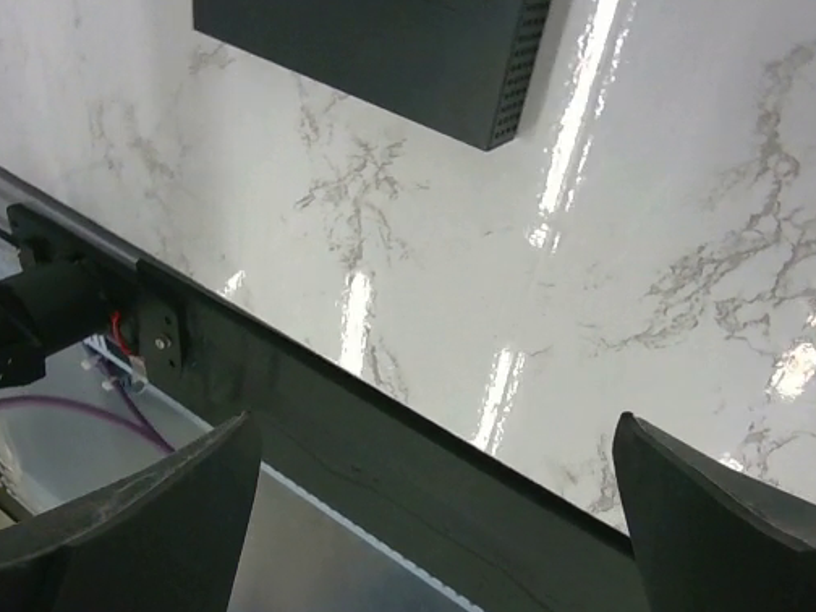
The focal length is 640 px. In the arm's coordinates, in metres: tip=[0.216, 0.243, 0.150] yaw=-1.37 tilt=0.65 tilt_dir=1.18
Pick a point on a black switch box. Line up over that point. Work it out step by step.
Black switch box: pixel (425, 34)
Spot straight below the gripper: (625, 243)
Error right in the picture ≈ -0.076 m
Error up in the picture ≈ 0.075 m
Picture right, in the arm's axes = (cos(yaw), sin(yaw)) = (cos(-1.37), sin(-1.37)) = (0.199, -0.980)
Picture up, in the arm's axes = (-sin(yaw), cos(yaw)) = (0.980, 0.199)
Move = error right × picture right + error up × picture up = -0.076 × (0.199, -0.980) + 0.075 × (0.980, 0.199) = (0.058, 0.089) m
Goal = tip + move = (0.216, 0.243) + (0.058, 0.089) = (0.274, 0.332) m
Distance to move = √(0.058² + 0.089²) = 0.106 m
Already lined up (within 0.02 m)? 0.106 ≥ 0.02, so no
